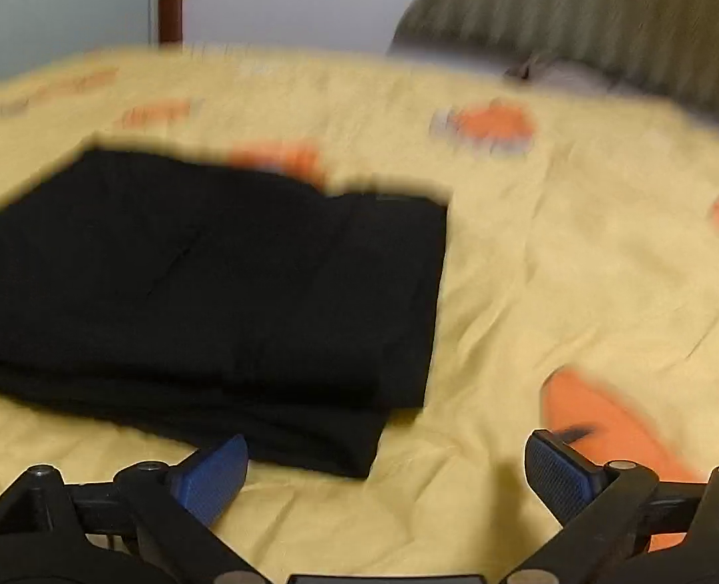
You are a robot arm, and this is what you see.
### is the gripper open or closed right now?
it's open

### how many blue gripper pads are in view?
there are two blue gripper pads.

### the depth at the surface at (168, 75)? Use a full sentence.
Relative to the camera, the surface at (168, 75) sits at a depth of 59.1 cm.

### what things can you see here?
folded black cloth, yellow patterned sheet, striped fabric, gripper jaws

